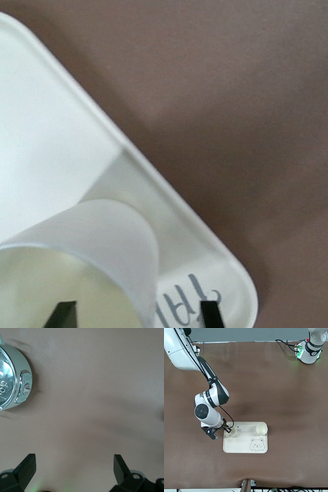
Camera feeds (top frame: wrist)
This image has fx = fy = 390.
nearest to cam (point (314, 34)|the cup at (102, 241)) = cup at (102, 241)
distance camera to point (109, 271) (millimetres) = 135
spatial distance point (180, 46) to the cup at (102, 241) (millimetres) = 101
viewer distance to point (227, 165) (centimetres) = 20.0
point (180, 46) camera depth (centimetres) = 19.2
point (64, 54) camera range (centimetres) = 20.0
